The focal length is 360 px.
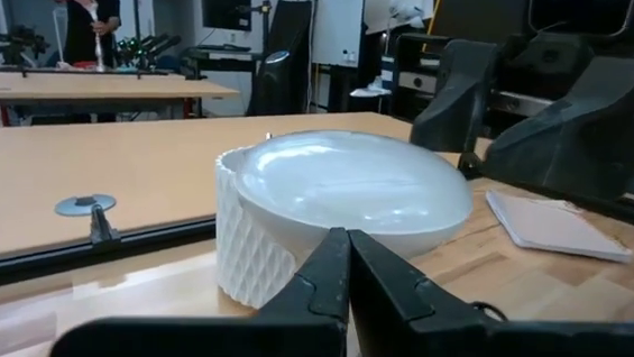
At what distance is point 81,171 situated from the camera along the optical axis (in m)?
0.636

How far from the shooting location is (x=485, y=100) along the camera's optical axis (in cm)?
18.7

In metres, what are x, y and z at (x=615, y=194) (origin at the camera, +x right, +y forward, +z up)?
(0.126, 0.156, -0.007)

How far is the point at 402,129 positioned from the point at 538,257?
0.826 meters

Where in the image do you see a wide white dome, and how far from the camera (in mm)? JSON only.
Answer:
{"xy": [354, 192], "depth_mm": 127}

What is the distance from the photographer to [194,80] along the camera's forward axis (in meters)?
3.233

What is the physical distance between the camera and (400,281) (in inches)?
2.75

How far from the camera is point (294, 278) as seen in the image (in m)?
0.071

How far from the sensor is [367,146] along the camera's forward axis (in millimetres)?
152

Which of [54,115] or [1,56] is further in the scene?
[1,56]

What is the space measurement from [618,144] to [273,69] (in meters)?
1.916

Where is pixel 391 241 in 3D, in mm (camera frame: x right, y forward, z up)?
(24, 118, -20)

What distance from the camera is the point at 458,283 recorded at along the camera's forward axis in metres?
0.382

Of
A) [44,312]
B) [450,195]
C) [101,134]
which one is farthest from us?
[101,134]

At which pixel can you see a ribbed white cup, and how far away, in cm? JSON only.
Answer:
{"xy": [241, 248], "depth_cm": 29.8}

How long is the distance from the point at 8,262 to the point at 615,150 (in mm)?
446

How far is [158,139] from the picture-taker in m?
0.890

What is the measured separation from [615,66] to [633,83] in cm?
1.2

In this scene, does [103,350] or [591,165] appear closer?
[103,350]
